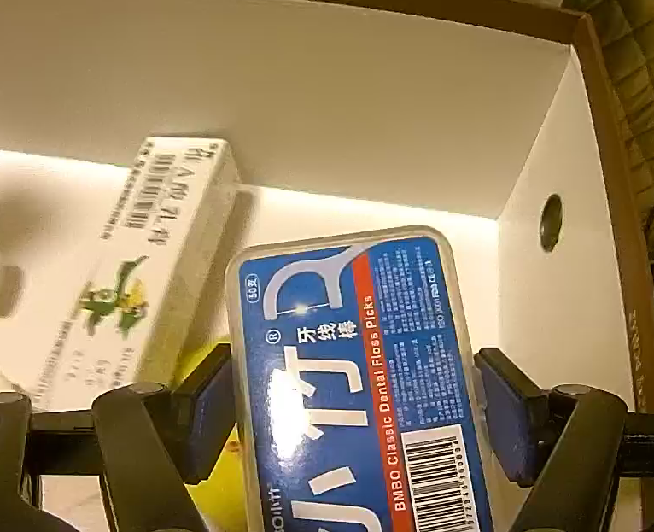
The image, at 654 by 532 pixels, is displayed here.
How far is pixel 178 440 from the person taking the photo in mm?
104

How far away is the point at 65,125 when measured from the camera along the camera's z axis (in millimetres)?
265

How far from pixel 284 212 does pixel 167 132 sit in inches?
2.42

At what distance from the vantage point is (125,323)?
215 mm

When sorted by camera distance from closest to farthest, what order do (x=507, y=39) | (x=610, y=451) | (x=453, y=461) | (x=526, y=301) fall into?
1. (x=610, y=451)
2. (x=453, y=461)
3. (x=507, y=39)
4. (x=526, y=301)

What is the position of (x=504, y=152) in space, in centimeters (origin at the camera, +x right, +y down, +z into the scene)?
(7.0, -4.5, 24.5)

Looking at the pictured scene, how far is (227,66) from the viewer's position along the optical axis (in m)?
0.226

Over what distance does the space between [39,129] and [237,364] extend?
0.197 meters

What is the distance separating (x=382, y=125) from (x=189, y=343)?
0.112 meters

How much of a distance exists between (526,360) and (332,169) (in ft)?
0.371

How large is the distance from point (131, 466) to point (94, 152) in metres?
0.232

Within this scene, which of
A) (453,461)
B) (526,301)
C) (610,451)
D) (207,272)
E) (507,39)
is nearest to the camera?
(610,451)

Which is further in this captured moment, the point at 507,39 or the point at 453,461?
the point at 507,39

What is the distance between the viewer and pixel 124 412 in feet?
0.296

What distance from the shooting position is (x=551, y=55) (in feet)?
0.658

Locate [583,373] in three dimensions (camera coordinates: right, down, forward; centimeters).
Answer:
(7.0, 3.1, 16.5)

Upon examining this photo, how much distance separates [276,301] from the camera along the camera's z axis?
13.5 cm

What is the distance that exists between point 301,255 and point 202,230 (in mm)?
114

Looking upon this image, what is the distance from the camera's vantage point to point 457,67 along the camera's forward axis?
0.212m

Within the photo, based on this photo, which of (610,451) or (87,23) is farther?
(87,23)

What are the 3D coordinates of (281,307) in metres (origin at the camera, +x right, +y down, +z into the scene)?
(-0.010, 0.009, 0.134)

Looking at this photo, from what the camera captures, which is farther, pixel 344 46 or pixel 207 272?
pixel 207 272

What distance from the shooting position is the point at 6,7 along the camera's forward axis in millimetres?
209
